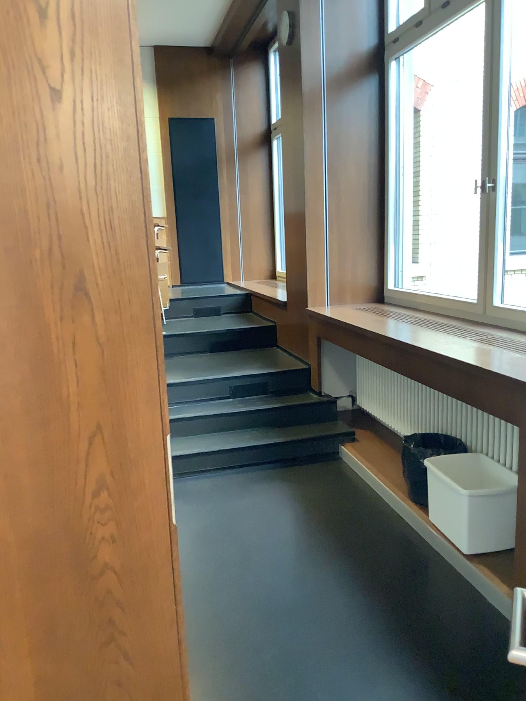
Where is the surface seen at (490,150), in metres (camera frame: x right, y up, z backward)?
(1.22, 1.03, -3.12)

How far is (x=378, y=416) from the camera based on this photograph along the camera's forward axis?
4.30 metres

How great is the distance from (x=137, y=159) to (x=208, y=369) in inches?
147

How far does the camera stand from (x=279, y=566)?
2688 millimetres

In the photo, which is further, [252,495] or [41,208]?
[252,495]

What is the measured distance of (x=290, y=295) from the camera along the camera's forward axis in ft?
15.1

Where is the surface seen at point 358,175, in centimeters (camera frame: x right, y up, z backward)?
(73, 126, -440)

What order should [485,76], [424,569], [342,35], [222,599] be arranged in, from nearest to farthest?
[222,599] → [424,569] → [485,76] → [342,35]

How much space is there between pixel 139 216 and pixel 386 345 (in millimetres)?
2242

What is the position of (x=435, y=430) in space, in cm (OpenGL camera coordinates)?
(100, -50, -337)

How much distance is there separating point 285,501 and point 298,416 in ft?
3.03

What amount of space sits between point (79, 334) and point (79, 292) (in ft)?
0.28

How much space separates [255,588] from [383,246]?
2.85 meters

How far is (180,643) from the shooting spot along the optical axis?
4.58 feet

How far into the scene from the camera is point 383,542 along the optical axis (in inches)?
113

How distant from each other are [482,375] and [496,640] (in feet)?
3.25

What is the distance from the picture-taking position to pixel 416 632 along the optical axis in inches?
87.3

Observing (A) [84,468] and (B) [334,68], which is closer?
(A) [84,468]

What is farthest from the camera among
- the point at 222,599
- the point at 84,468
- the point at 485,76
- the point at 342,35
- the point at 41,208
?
the point at 342,35

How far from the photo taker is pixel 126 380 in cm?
124

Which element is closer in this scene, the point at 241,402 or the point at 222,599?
the point at 222,599

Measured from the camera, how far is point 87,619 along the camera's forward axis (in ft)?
4.26

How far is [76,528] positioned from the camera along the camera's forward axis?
1.26 meters
